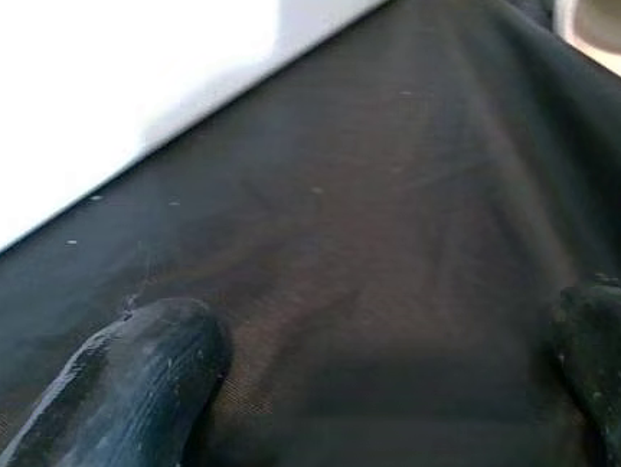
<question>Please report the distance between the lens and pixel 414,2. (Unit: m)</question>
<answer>~0.189 m</answer>
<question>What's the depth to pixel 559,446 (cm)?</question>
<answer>~9.1 cm</answer>
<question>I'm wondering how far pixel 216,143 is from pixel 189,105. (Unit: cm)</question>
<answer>~1.1 cm</answer>
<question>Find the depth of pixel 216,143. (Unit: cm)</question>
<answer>~15.3 cm</answer>
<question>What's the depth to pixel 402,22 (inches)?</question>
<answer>~7.2 in</answer>
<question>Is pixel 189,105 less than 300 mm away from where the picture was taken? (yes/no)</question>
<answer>yes</answer>
